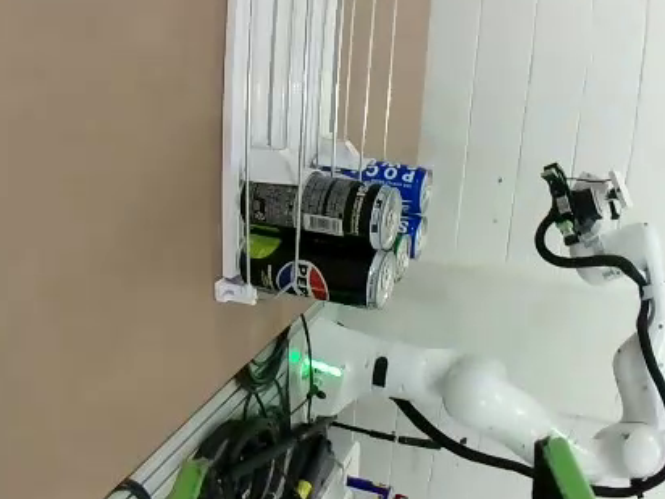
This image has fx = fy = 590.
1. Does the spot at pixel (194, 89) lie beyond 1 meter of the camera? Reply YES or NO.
NO.
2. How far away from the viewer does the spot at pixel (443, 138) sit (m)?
2.05 meters.
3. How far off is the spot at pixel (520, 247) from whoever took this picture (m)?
2.04 meters.
